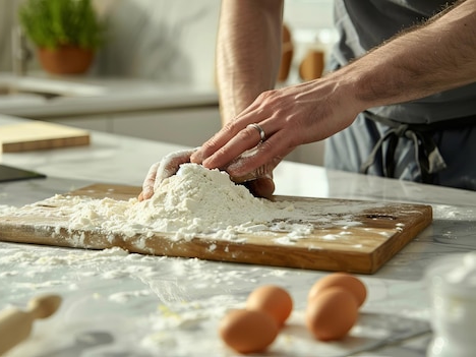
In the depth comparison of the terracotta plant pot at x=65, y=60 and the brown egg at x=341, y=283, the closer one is the brown egg.
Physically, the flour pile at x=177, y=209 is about 0.27 m in length.
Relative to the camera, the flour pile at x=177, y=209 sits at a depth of 1.49 m.
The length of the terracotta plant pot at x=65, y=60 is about 0.14 m.
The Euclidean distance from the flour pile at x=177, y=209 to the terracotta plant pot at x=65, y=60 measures 2.36 m.
